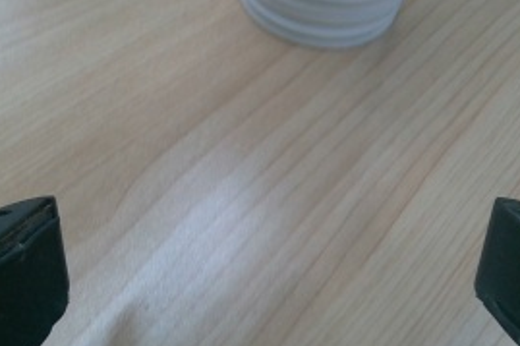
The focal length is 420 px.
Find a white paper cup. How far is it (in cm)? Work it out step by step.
Location: (323, 16)
Edge pixels: (252, 16), (395, 16)
Span in the image = 395 - 252 = 143 px
Real span ≈ 6.0 cm
Depth = focal length * real span / span in the image = 420 * 6.0 / 143 = 17.6 cm
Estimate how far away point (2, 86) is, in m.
0.157
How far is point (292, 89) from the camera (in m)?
0.164
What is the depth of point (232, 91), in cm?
16.2
